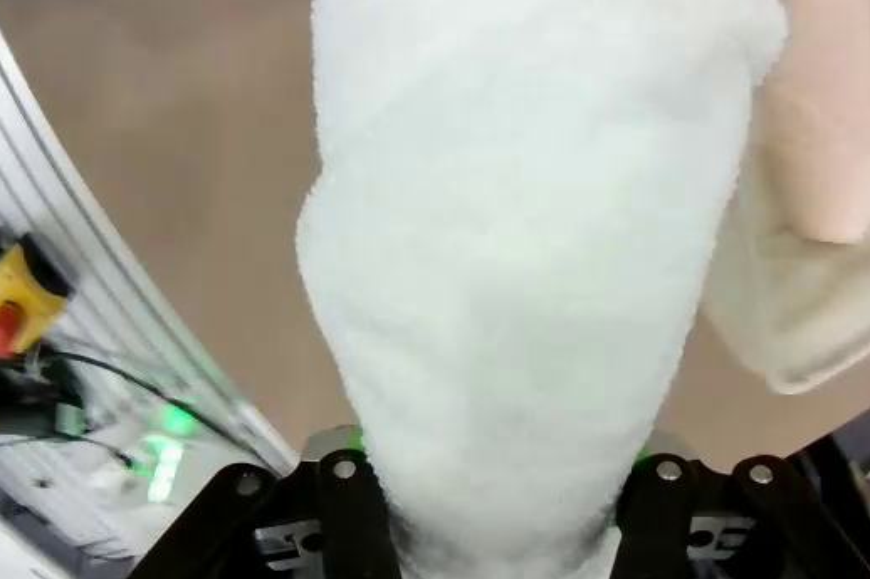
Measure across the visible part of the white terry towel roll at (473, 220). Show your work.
Physical size: about 6.1 cm
Edge pixels: (320, 171), (699, 294)
Size in pixels = sqrt((699 - 320)^2 + (294 - 171)^2) = 398 px
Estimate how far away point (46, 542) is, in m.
0.633
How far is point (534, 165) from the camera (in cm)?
7.6
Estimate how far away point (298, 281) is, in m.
0.366
